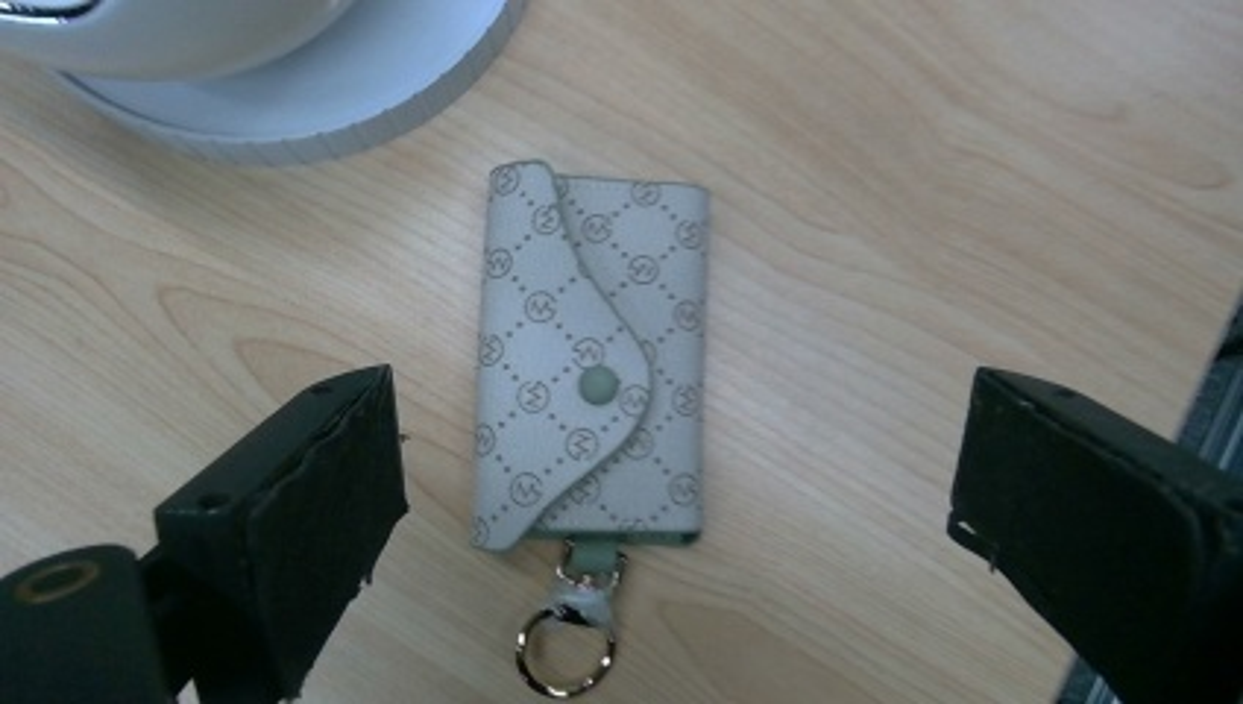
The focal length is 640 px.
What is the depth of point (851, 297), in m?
0.207
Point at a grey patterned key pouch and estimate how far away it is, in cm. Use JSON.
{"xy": [587, 453], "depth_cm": 16.8}
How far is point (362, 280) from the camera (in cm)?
19.6
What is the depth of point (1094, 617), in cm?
6.9
